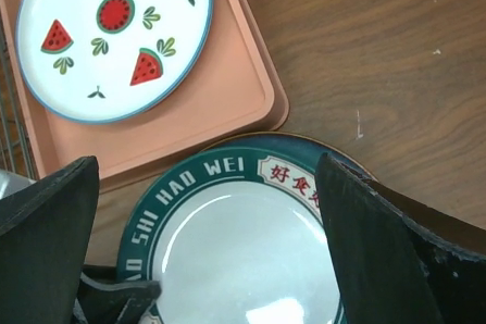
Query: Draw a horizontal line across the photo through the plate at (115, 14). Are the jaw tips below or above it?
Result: below
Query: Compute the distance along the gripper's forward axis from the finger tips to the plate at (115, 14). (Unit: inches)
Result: 9.8
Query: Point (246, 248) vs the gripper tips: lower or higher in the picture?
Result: lower
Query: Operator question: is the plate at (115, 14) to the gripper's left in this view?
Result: yes
